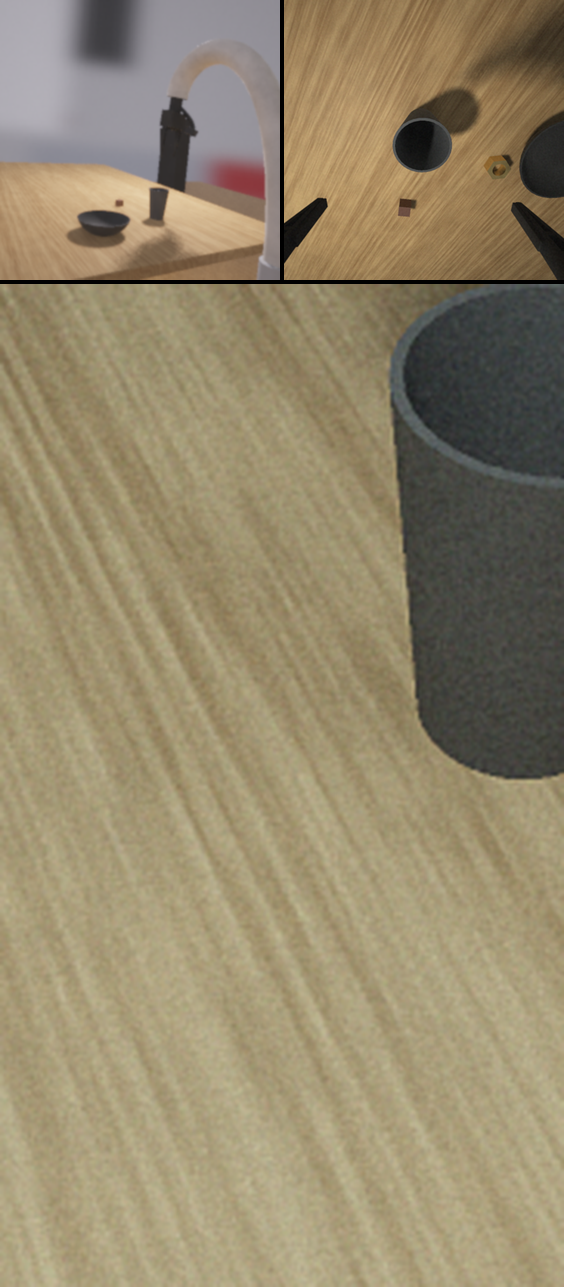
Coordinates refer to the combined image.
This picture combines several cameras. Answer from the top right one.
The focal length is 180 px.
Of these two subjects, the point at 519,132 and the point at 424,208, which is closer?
the point at 519,132

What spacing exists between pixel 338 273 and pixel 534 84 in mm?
607

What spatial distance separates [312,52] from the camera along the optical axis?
0.27 m

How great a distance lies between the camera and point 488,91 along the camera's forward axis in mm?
295

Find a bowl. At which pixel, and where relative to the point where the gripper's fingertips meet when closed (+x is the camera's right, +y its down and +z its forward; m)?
[544,162], offset (0.235, 0.006, 0.243)

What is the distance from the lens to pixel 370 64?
27.3cm

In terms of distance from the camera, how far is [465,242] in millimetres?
426

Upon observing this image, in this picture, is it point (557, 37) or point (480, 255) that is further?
point (480, 255)

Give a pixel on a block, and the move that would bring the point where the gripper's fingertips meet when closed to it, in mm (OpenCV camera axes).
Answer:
(404, 207), offset (-36, 96, 249)

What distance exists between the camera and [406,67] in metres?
0.28

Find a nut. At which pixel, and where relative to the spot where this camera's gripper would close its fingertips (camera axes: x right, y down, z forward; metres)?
(500, 170), offset (0.150, 0.021, 0.241)

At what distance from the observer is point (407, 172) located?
1.143ft

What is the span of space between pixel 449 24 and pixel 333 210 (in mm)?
407

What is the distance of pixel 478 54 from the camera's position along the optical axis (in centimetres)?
27.3

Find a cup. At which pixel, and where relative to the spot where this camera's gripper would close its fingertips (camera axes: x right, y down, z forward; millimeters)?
[422,142], offset (-1, -33, 191)

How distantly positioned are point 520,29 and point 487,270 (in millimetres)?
545

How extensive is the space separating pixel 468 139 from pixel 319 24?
29.0cm

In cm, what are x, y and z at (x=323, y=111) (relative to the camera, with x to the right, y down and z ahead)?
(-16.8, -4.8, 29.8)

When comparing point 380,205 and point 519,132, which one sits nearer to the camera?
point 519,132

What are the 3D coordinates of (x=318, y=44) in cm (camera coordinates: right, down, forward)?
(-15.5, -14.0, 26.1)

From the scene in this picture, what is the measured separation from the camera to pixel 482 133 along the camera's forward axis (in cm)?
32.2
